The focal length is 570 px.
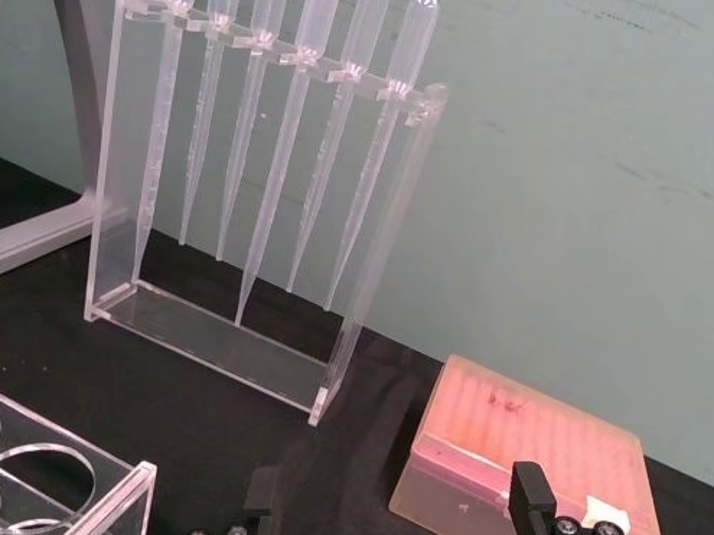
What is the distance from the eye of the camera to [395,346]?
0.415 metres

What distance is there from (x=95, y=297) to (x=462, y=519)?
24.1cm

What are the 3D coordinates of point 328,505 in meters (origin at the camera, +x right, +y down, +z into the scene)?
(-0.014, 0.119, 0.276)

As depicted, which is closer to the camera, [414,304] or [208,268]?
[208,268]

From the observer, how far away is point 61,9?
33.9 centimetres

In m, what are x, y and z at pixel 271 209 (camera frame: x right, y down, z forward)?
(-0.046, -0.031, 0.309)

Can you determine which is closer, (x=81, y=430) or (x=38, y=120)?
(x=81, y=430)

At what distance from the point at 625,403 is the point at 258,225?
583mm

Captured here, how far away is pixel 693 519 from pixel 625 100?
1.331ft

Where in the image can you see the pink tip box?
(528, 456)

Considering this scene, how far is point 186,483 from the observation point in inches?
10.32

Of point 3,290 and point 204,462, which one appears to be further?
point 3,290

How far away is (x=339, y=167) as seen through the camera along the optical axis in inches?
28.05

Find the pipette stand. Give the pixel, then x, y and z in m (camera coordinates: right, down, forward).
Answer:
[126, 140], at (-0.121, -0.066, 0.299)

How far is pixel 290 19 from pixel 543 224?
37.2cm

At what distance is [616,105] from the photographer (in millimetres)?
584

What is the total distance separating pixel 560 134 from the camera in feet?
1.997

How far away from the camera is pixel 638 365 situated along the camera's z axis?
2.221ft

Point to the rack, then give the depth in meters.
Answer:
(25,505), 0.214 meters

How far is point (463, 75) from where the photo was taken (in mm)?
617
